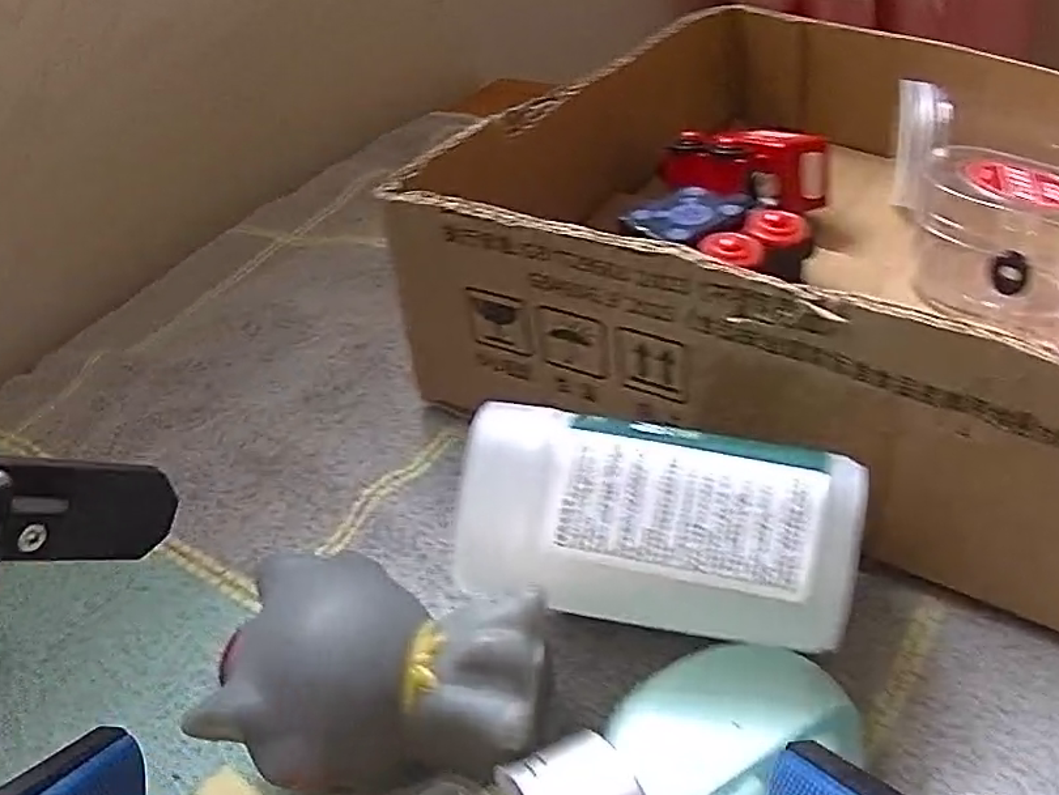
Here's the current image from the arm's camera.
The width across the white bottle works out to 4.1 cm.
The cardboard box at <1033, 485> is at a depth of 19.5 cm.
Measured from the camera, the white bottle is 19.1 cm away.
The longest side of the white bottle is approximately 8.2 cm.
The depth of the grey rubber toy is 19.4 cm.
